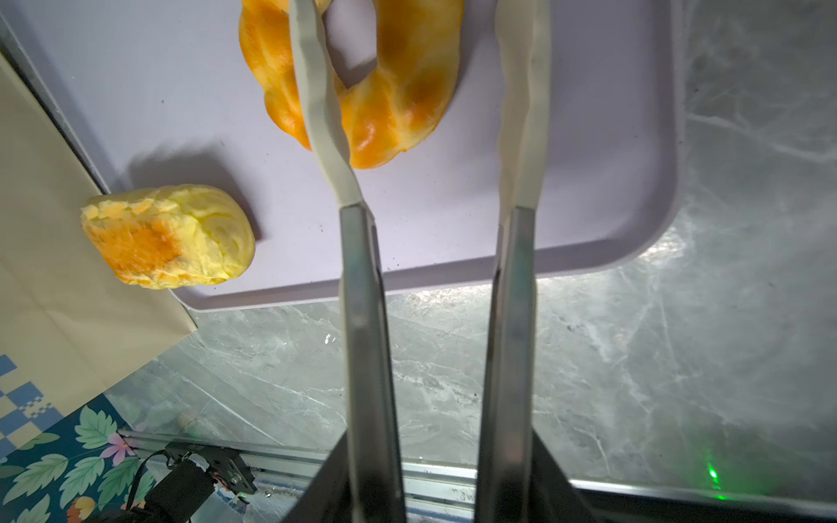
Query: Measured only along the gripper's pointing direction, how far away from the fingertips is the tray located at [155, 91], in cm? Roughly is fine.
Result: 16
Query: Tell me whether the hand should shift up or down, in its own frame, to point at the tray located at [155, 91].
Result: up
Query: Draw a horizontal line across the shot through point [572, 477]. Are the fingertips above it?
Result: yes
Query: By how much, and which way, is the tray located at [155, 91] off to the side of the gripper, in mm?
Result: left: 186
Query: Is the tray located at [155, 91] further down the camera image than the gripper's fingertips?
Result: no
